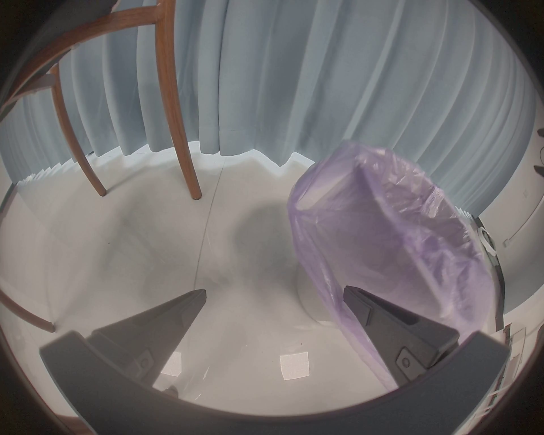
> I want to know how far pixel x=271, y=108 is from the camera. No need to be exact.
37 centimetres
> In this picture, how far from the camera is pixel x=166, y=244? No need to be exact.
27 centimetres
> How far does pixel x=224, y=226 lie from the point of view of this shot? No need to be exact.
32 centimetres
